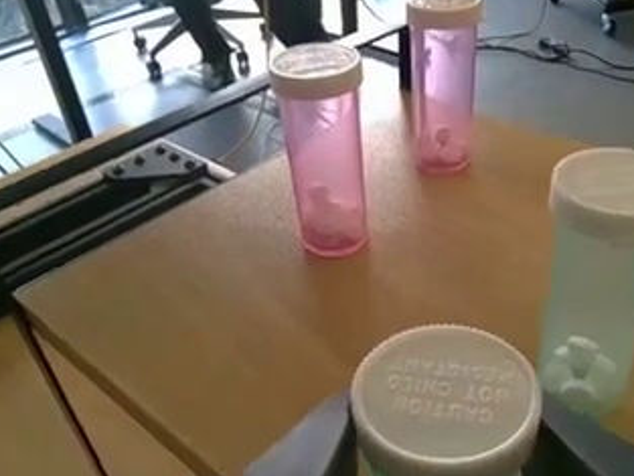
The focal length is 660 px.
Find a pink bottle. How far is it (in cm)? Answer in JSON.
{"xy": [317, 71], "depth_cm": 18.1}
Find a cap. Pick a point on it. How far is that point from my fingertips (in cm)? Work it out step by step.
Where the fingertips would meet: pixel (450, 420), depth ≈ 10.9 cm
Cap: pixel (446, 398), depth ≈ 9.6 cm
Ahead = object depth − fingertip depth = 9.6 − 10.9 = -1.3 cm
Right of the fingertips ≈ -0.2 cm
Down from the fingertips ≈ -0.5 cm
Total distance = √(ahead² + right² + down²) = √((-1.3)² + (-0.2)² + (-0.5)²) = 1.4 cm
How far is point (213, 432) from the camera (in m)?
0.17
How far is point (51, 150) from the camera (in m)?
2.44
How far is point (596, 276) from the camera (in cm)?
13.6
